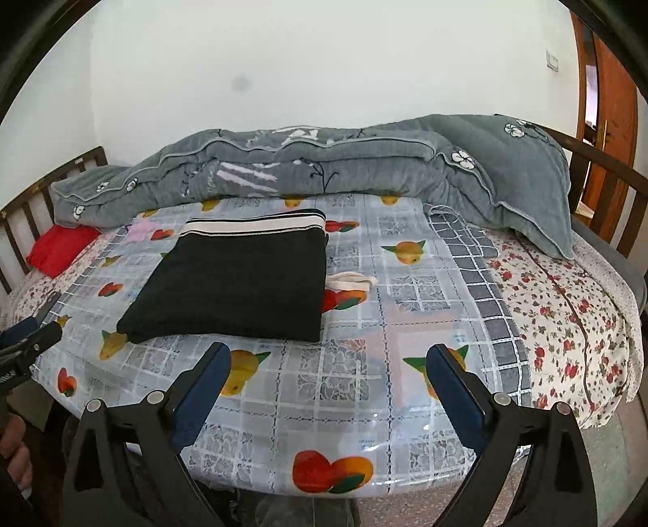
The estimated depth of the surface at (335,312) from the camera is 33 centimeters.
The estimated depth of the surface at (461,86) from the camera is 59 centimeters.
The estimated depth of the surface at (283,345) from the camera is 29 centimeters.
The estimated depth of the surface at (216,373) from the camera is 9 centimeters.
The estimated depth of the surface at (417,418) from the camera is 22 centimeters.
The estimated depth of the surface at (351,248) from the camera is 46 centimeters.
